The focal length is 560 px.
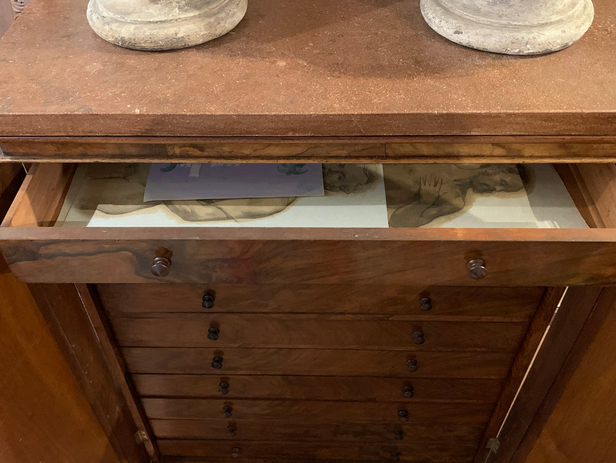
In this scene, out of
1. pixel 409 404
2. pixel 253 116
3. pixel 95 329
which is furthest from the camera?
pixel 409 404

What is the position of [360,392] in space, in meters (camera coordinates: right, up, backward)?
(0.10, -0.31, -1.08)

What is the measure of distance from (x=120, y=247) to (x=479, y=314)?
0.57m

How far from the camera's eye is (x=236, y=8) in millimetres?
791

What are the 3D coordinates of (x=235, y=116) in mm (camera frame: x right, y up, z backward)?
(-86, 137, -661)

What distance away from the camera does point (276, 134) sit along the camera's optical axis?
26.7 inches

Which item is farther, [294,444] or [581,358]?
[294,444]

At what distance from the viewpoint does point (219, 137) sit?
0.68 meters

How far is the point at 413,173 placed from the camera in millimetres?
884

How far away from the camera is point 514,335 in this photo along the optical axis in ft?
3.12

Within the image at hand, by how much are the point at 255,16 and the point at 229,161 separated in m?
0.26

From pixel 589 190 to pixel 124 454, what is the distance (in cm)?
105

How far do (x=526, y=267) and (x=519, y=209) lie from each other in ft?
0.43

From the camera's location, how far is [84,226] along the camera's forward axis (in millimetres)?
761

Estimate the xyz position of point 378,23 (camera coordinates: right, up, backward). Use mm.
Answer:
(101, 299, -808)

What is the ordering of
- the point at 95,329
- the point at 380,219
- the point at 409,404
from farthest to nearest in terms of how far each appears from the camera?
the point at 409,404, the point at 95,329, the point at 380,219

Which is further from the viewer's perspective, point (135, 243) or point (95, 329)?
point (95, 329)

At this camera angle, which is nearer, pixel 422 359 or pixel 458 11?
pixel 458 11

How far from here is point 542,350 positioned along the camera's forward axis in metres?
1.02

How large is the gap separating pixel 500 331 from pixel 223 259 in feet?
1.66

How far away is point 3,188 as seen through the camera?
767mm

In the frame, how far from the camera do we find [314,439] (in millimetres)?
1216

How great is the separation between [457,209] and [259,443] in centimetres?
73
